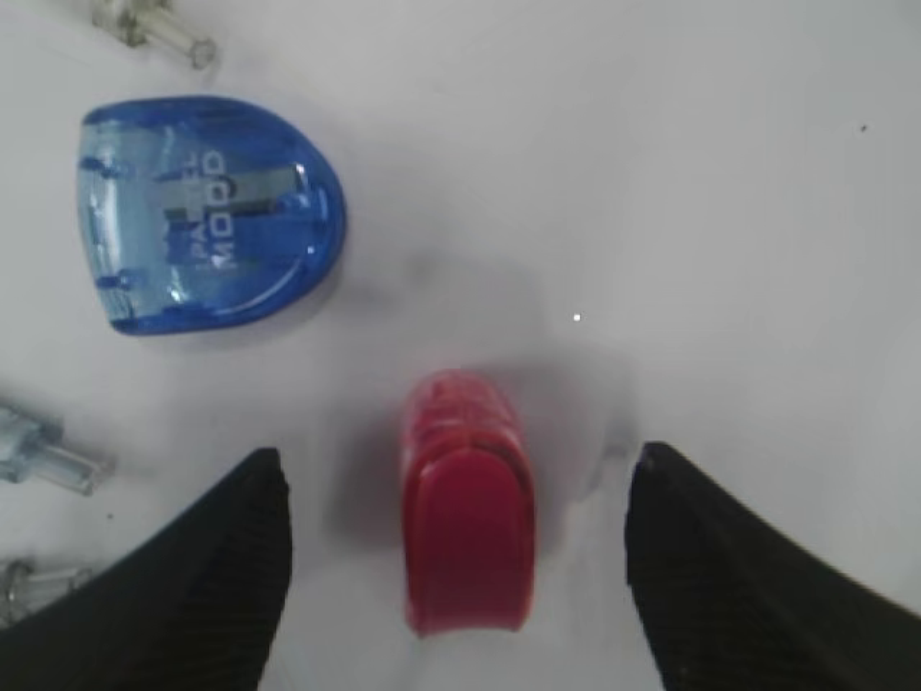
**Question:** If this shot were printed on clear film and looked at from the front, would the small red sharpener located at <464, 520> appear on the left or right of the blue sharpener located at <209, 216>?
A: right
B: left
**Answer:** A: right

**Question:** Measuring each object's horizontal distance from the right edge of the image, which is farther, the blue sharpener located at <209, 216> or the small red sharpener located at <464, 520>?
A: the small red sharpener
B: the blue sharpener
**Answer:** B: the blue sharpener

